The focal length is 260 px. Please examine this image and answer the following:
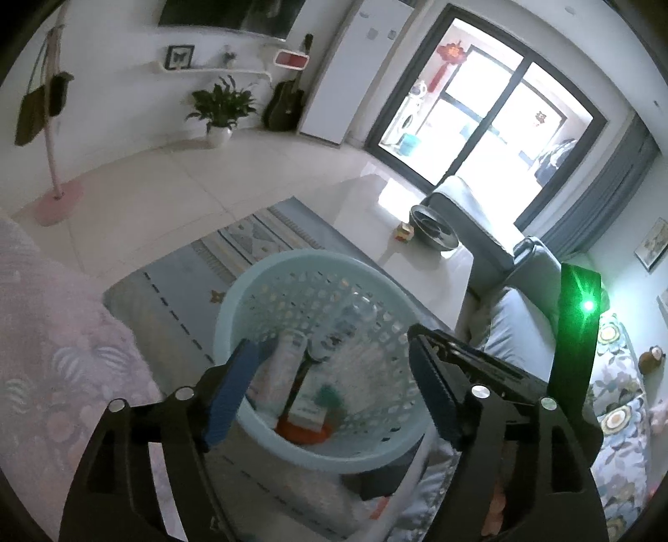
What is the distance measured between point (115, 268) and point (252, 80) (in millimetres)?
1704

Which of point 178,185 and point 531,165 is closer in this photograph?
point 178,185

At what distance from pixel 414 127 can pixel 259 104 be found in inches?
67.99

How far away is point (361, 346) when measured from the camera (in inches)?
15.20

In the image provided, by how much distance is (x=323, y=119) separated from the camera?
2.143 meters

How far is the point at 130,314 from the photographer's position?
0.386 metres

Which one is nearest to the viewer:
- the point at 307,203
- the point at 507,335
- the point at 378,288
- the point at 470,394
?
the point at 470,394

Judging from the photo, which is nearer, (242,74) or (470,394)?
(470,394)

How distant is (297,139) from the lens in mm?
2137

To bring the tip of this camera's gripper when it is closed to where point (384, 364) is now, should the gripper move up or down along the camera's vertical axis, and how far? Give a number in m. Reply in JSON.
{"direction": "down", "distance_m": 0.097}

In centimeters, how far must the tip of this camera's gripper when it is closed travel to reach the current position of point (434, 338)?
9.1

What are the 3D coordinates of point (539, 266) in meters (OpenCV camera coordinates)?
(1.199, -0.059, 1.151)

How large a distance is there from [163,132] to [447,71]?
274.4 centimetres

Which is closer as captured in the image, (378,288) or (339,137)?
(378,288)

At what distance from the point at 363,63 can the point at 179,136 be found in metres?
1.673

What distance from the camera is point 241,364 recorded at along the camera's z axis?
9.8 centimetres

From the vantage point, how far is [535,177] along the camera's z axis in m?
1.879

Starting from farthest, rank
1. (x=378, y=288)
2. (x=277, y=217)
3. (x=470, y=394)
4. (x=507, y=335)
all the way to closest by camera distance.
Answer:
(x=507, y=335)
(x=277, y=217)
(x=378, y=288)
(x=470, y=394)

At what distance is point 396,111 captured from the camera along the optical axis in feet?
7.716

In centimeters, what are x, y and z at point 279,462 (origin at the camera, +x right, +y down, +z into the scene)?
(-9.4, 32.2, 35.1)

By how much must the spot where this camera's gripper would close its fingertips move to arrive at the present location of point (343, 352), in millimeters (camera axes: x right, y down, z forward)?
(15, 87, 269)

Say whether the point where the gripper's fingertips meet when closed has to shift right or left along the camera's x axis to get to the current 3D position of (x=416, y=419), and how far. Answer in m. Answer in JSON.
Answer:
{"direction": "right", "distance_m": 0.095}

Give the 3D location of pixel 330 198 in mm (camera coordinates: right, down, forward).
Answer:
(-16, -288, 925)

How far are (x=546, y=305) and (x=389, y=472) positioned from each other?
4.592 feet

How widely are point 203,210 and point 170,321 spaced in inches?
35.81

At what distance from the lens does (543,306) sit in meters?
1.150

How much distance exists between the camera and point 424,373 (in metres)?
0.101
